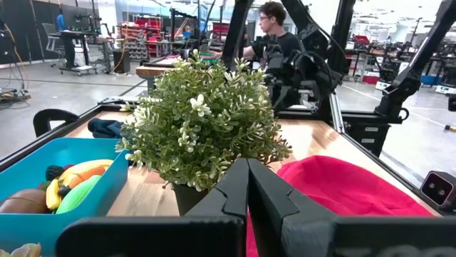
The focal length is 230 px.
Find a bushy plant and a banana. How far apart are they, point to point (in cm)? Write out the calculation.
Bushy plant: pixel (203, 125), depth ≈ 22.4 cm
Banana: pixel (87, 165), depth ≈ 36.7 cm
Offset in the image plane ≈ 21.2 cm
Depth offset = 36.7 - 22.4 = 14.3 cm
Straight-line distance = sqrt(offset in the image plane^2 + depth offset^2) = sqrt(21.2^2 + 14.3^2) = 25.6 cm
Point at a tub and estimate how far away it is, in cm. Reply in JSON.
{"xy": [43, 154], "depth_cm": 36.1}
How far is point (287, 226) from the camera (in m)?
0.057
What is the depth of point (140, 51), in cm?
468.4
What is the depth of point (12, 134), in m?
2.502
